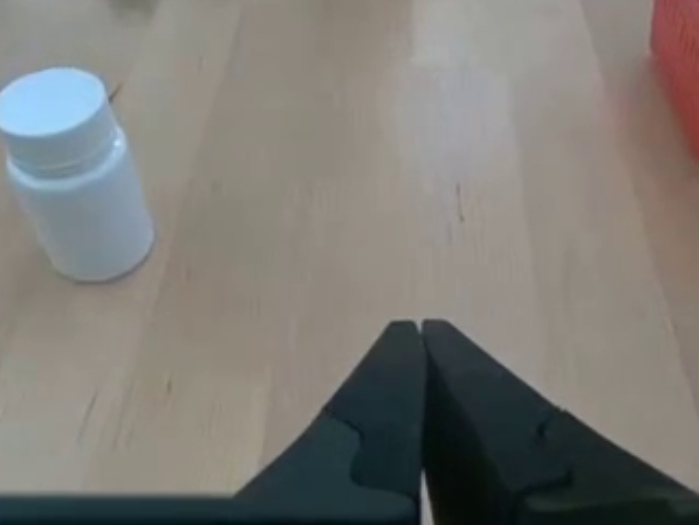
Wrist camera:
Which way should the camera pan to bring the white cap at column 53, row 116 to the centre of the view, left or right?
left
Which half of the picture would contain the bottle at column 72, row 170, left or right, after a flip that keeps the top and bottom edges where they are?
right
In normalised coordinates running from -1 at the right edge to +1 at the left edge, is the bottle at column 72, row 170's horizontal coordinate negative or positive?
positive
